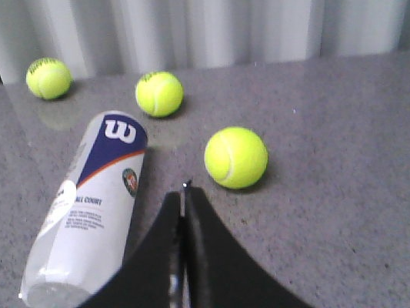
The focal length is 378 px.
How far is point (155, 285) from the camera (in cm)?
6.7
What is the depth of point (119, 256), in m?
0.312
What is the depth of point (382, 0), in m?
0.627
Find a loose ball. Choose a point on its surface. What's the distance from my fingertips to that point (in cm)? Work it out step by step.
Where the fingertips would meet: pixel (188, 218), depth ~ 11.7 cm
Loose ball: pixel (236, 158), depth ~ 38.1 cm
Ahead = object depth - fingertip depth = 38.1 - 11.7 = 26.4 cm
Right of the fingertips ~ 5.6 cm
Down from the fingertips ~ 1.2 cm
Straight-line distance = sqrt(ahead**2 + right**2 + down**2) = sqrt(26.4**2 + 5.6**2 + 1.2**2) = 27.0 cm
